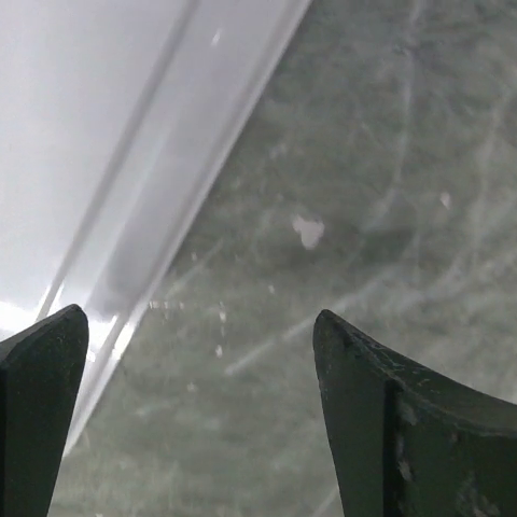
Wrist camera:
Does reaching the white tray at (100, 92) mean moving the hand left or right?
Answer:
left
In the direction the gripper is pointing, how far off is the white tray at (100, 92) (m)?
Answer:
0.060
